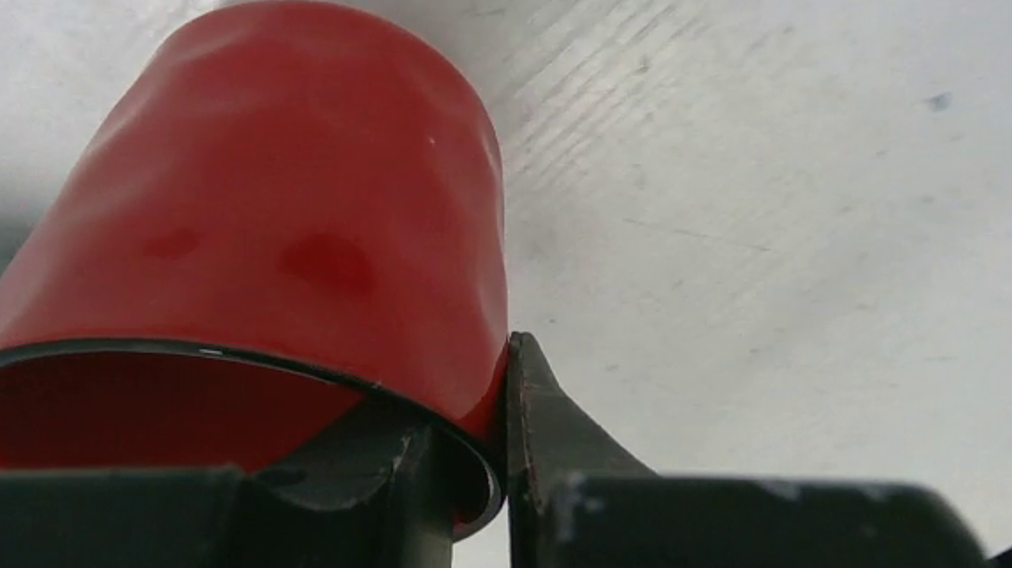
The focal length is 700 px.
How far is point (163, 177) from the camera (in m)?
0.11
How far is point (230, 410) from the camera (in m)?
0.15
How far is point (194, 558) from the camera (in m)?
0.03
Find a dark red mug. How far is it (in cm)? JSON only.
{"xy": [265, 254], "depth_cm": 10.2}
